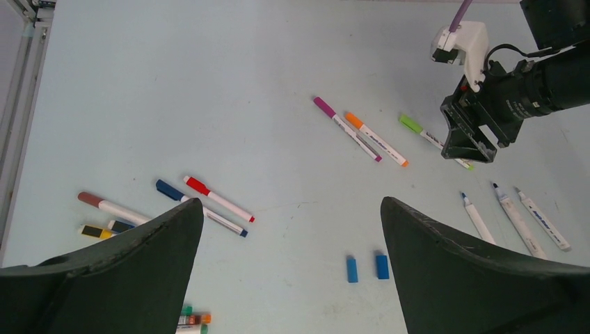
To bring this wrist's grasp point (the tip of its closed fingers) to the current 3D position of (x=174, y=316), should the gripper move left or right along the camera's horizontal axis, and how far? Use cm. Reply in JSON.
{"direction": "left", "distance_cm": 4.4}

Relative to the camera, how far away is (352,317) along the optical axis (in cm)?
38.3

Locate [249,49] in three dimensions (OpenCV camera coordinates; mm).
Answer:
(-81, -201, 507)

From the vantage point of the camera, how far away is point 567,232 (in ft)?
1.513

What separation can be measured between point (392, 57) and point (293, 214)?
1.119 ft

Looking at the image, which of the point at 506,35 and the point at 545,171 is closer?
the point at 545,171

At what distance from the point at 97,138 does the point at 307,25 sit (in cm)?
39.2

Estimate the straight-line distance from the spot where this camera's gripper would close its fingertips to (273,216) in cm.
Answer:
27.2

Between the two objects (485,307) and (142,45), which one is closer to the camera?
(485,307)

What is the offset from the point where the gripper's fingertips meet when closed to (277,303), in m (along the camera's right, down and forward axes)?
(-0.022, 0.155, 0.229)

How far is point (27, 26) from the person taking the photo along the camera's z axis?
0.497 metres

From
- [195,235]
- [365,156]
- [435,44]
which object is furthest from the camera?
[365,156]

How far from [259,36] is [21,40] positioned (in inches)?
15.25

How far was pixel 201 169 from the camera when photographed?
426 mm

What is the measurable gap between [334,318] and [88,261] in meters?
0.366

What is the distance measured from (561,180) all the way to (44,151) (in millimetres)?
792

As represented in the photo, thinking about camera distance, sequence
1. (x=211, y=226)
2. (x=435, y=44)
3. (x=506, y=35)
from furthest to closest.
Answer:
(x=506, y=35) > (x=211, y=226) > (x=435, y=44)

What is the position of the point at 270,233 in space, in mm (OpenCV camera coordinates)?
(-36, 89, 407)

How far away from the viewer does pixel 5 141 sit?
1.382 ft

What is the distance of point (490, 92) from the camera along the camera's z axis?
341 mm

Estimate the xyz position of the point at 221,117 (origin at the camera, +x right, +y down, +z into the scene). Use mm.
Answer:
(-116, -77, 458)

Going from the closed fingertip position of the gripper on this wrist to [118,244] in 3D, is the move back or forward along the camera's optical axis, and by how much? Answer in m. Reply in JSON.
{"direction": "back", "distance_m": 0.063}

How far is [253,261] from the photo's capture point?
39.2 cm

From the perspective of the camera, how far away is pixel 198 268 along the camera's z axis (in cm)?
38.1

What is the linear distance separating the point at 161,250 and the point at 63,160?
0.413 meters

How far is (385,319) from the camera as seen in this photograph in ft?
1.269

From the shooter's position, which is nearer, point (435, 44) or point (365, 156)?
point (435, 44)
